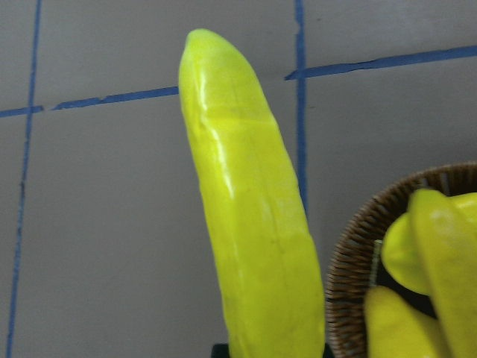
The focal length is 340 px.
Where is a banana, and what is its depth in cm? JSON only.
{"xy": [265, 257], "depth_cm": 12.2}
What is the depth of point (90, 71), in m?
0.472
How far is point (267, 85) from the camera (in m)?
0.378
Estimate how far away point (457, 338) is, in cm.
19.8
